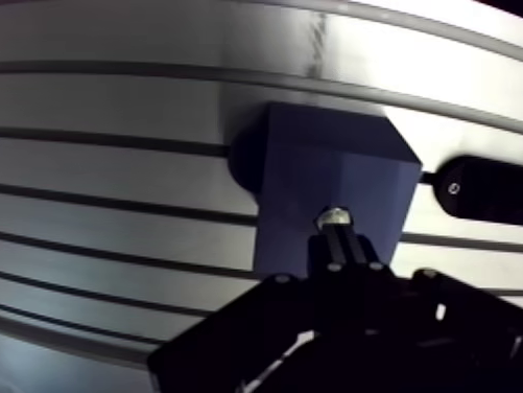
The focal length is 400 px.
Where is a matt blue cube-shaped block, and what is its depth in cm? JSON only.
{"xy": [342, 163], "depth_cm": 18.1}
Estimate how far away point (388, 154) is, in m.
0.184
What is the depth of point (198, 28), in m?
0.216
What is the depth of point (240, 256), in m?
0.296
